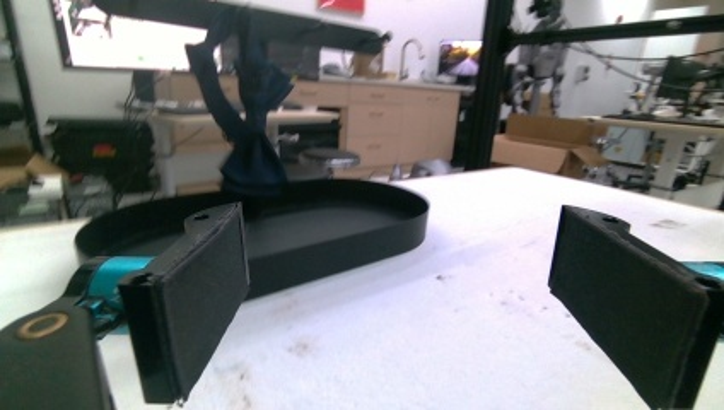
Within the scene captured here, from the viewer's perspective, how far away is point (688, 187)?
2.164 m

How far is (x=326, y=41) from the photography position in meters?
0.350

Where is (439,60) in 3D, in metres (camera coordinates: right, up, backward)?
(0.814, 1.471, -3.785)

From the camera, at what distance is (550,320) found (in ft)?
0.780

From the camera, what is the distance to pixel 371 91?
10.350 feet

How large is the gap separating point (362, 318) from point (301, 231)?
148mm

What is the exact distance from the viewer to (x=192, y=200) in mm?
343

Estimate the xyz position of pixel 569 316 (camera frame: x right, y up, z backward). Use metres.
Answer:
(0.138, -0.074, -0.242)

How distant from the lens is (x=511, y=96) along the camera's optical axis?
350.6 cm

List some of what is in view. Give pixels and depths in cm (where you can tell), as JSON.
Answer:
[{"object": "tray", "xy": [342, 224], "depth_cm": 38.1}, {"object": "bow tie", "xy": [246, 103]}]

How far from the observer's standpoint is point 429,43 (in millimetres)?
3660

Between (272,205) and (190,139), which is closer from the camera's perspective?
(272,205)

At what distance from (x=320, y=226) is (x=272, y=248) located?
67 millimetres

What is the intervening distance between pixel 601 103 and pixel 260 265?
4789mm

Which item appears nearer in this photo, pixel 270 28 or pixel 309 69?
pixel 270 28

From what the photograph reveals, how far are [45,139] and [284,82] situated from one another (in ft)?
8.905

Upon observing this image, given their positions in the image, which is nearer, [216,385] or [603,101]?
[216,385]

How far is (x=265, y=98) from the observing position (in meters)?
0.333
